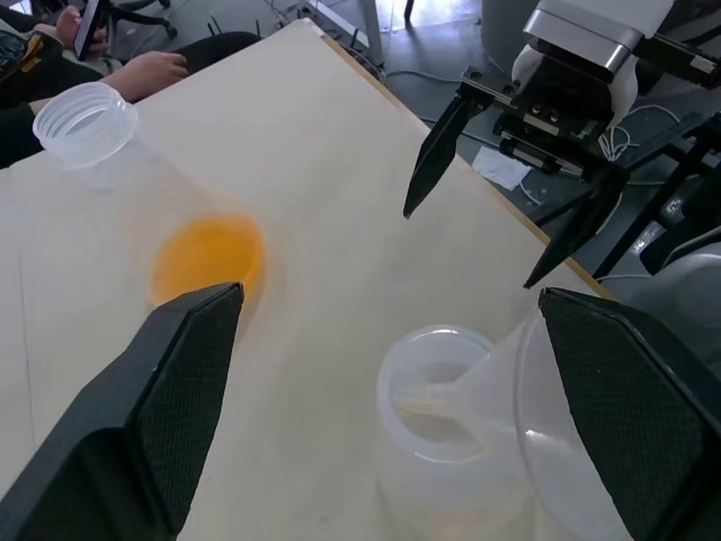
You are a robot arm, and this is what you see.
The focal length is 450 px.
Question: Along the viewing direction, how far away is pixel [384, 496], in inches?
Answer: About 10.2 in.

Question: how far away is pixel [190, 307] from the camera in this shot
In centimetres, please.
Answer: Looks like 7.9 cm.

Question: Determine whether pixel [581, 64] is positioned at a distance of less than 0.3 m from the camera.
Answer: Yes

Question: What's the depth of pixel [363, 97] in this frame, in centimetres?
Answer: 45.7 cm or so.

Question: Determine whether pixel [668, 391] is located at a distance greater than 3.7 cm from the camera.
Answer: Yes

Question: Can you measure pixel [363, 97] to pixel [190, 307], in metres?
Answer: Around 0.424 m.

